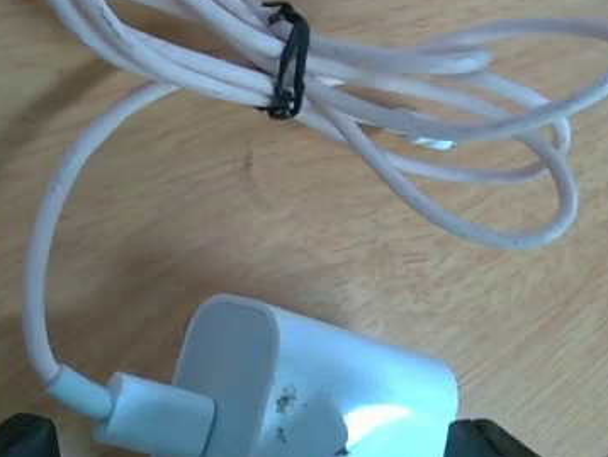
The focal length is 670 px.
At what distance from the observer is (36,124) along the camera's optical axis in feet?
0.33

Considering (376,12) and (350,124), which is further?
(376,12)

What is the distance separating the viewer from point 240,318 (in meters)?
0.10

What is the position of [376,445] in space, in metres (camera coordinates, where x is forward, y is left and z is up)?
(0.107, -0.011, -0.034)

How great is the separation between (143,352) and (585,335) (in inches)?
5.38

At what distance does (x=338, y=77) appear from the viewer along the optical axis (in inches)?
4.40

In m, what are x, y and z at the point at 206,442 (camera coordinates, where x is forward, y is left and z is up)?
(0.099, 0.015, -0.032)

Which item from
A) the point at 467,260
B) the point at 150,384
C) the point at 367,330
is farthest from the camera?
the point at 467,260

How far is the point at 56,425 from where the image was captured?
0.335 ft

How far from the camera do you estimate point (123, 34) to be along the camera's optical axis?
92mm

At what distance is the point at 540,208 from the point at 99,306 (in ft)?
0.41

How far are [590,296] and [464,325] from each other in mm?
56

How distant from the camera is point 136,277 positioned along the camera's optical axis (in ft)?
0.36

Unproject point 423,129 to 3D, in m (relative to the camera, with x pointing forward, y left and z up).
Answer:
(0.112, -0.020, 0.016)

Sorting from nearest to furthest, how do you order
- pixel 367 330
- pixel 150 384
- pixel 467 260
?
pixel 150 384 < pixel 367 330 < pixel 467 260

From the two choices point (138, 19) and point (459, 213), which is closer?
point (138, 19)

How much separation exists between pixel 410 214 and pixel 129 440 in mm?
82

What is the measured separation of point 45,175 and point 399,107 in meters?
0.08

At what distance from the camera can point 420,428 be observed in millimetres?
113

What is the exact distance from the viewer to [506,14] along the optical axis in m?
0.17

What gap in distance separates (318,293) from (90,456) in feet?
0.17

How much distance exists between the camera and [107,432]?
9.2cm
